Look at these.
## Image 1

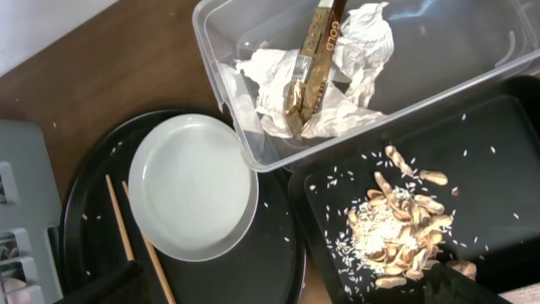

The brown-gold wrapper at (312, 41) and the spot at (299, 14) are 5.8 cm apart.
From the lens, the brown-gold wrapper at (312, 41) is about 36.5 cm away.
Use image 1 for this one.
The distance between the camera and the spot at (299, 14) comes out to 40.1 cm.
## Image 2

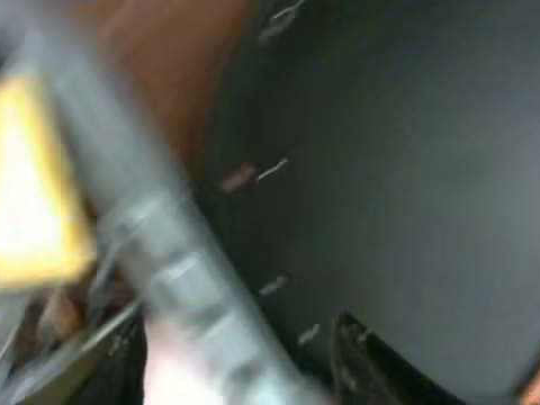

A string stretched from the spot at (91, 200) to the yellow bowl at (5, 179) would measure 4.0 cm.
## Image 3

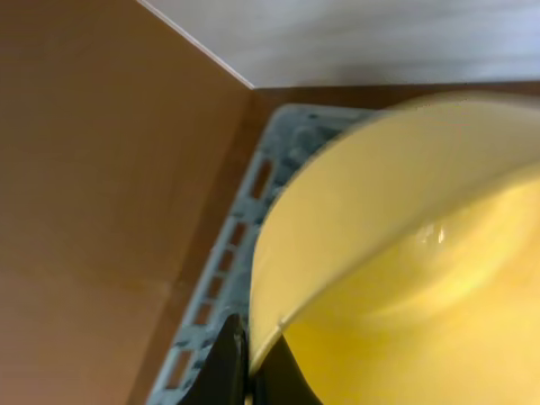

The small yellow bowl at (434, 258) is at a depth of 15.1 cm.
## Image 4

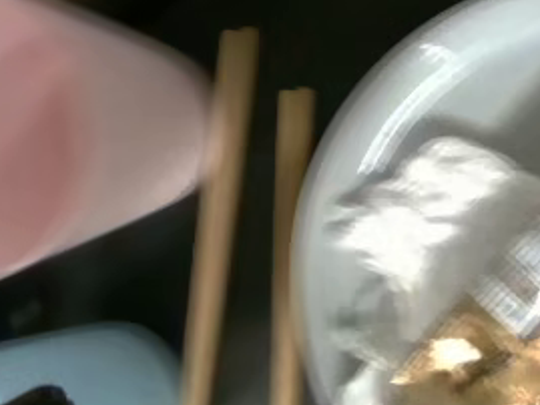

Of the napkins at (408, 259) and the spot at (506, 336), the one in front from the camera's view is the spot at (506, 336).
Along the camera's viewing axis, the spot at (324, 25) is 22.2 cm out.
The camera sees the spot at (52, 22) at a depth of 16.9 cm.
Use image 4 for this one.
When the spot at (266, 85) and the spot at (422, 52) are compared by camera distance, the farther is the spot at (266, 85).
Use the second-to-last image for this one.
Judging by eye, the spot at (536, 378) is 13.7 cm from the camera.
